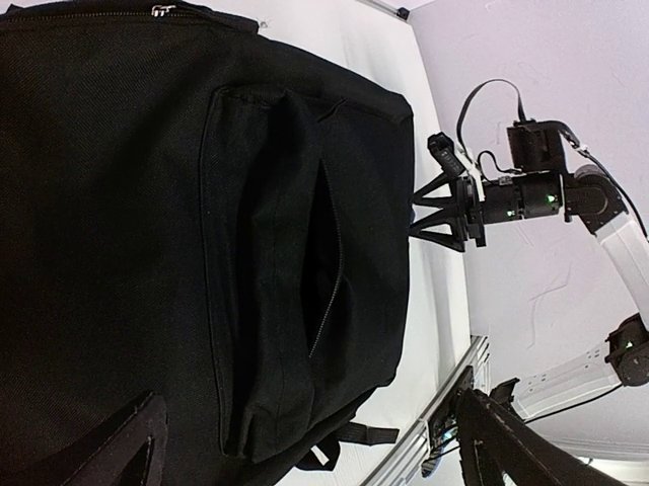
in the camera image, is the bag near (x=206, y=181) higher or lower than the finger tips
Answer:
In the camera image, the bag near (x=206, y=181) appears higher than the finger tips.
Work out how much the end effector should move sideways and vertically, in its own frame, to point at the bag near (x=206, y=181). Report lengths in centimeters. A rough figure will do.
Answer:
Move 6 cm left and 4 cm up.
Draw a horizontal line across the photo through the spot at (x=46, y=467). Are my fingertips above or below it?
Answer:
The fingertips appear above the spot at (x=46, y=467) in the photo.
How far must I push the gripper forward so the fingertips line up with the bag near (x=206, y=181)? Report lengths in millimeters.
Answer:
The bag near (x=206, y=181) is 99 mm ahead.
